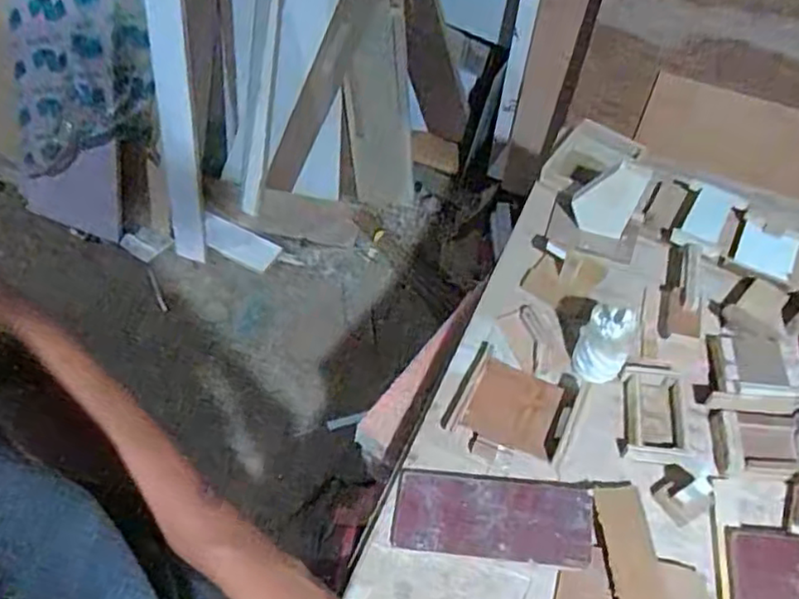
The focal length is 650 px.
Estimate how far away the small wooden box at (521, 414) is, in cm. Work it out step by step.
Edge pixels: (457, 388), (575, 429)
True size ≈ 15.6 cm
Size in the image = √((575 - 457)² + (429 - 388)²) = 125 px
Distance = focal length × true size / size in the image = 650 × 15.6 / 125 = 81.1 cm
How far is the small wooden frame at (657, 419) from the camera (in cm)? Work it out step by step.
Edge pixels: (653, 367), (653, 461)
True size ≈ 11.7 cm
Size in the image = 461 - 367 = 94 px
Distance = focal length × true size / size in the image = 650 × 11.7 / 94 = 80.9 cm
